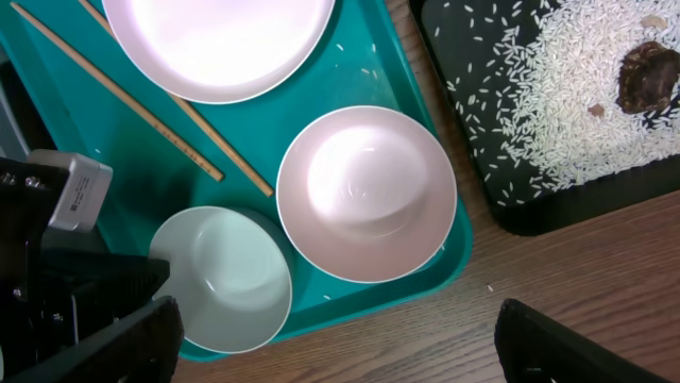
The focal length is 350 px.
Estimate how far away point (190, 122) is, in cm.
29.4
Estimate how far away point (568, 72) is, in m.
0.235
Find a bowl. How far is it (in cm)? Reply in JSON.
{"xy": [367, 198], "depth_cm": 27.6}
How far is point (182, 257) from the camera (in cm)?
29.1
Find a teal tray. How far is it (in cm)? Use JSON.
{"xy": [162, 185], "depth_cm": 31.1}
